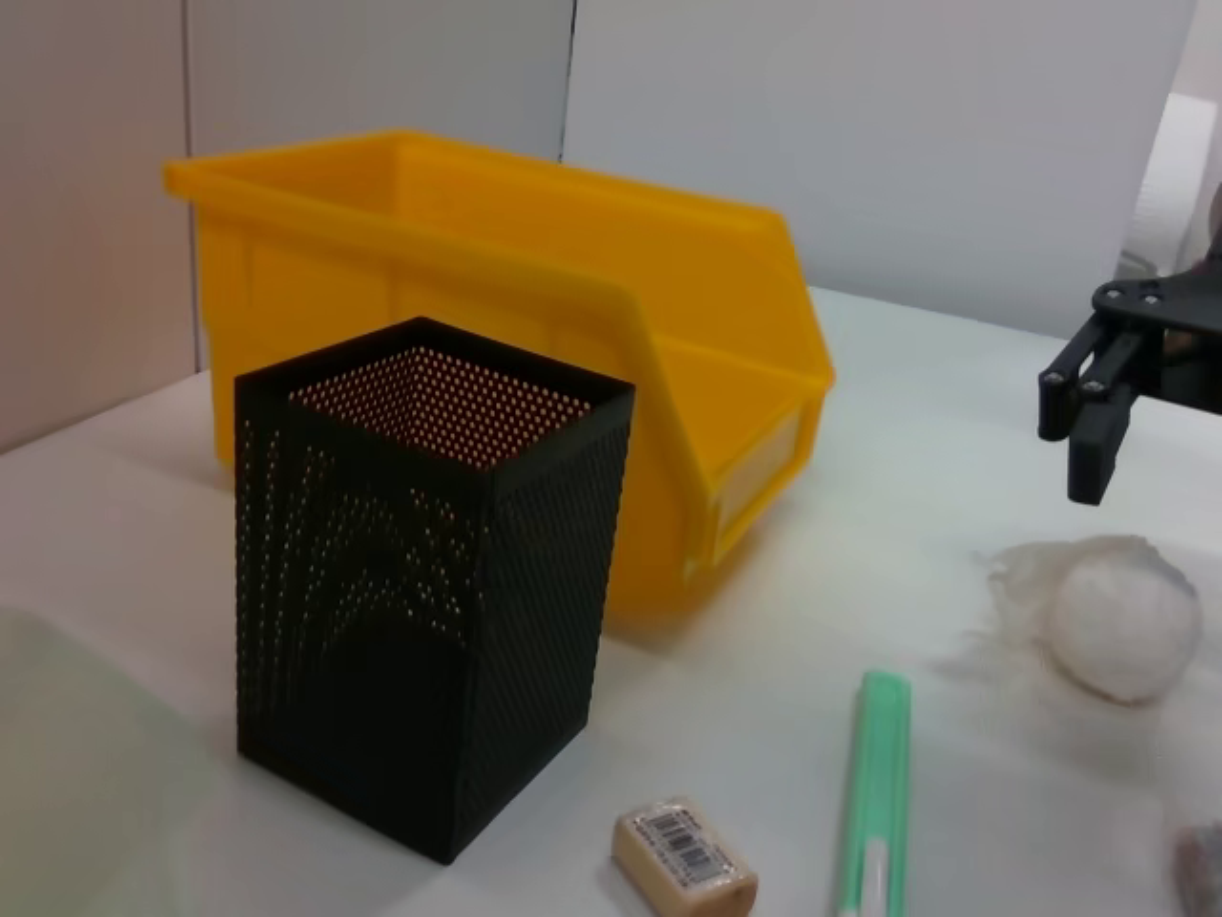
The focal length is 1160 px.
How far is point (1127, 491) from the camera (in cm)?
54.9
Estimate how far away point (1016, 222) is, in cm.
79.6
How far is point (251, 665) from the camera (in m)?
0.301
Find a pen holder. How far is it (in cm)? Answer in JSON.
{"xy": [432, 595], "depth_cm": 26.1}
